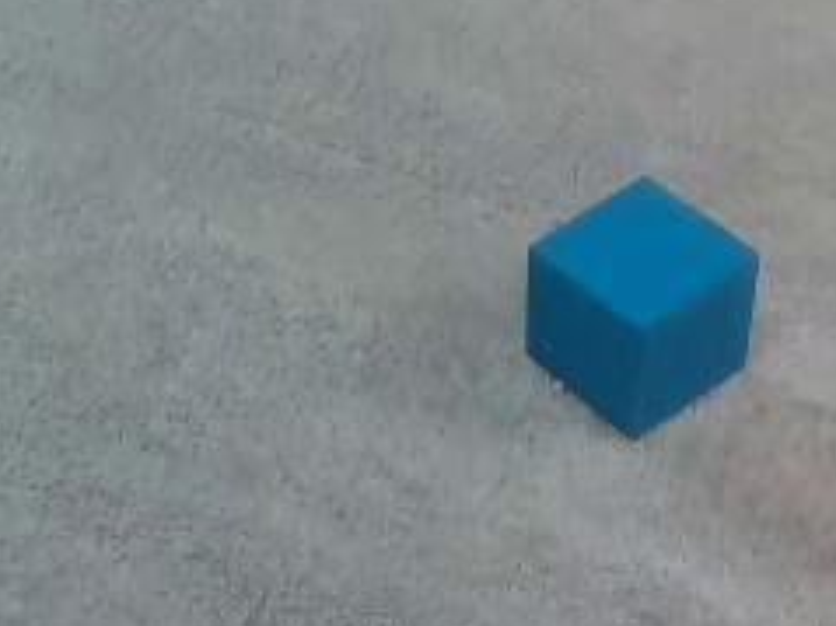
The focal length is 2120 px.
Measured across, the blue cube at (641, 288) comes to 58 millimeters.
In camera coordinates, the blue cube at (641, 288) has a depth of 516 millimeters.
